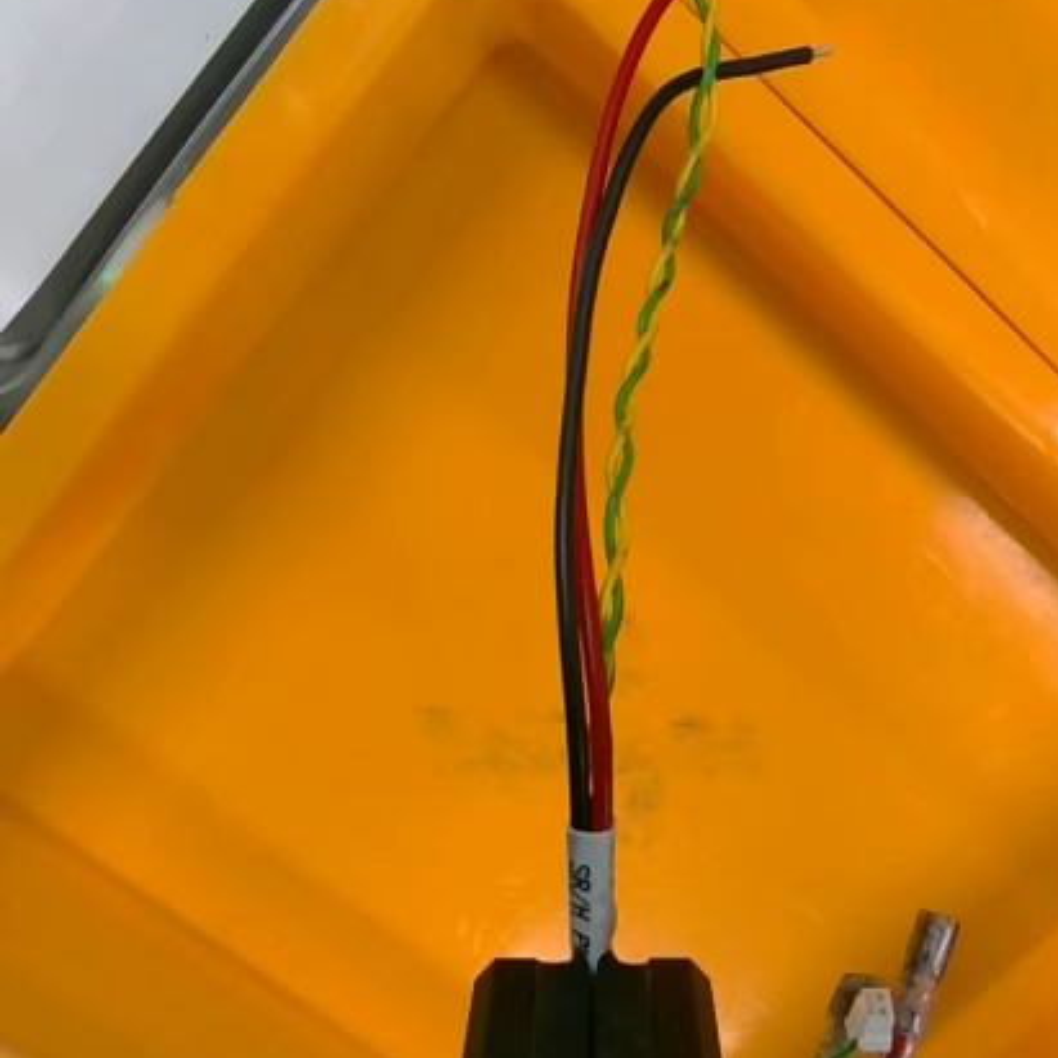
Input: Measure the width of the small connector seen at [873, 1020] from the image.
Output: 15 mm
